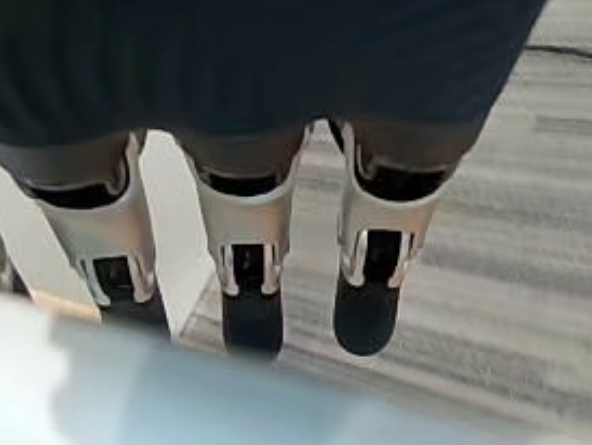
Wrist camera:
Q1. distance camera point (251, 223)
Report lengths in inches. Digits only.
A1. 4.5

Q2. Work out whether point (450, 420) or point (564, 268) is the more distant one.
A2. point (564, 268)

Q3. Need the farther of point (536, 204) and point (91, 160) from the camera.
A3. point (536, 204)

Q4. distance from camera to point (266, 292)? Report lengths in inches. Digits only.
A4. 5.5

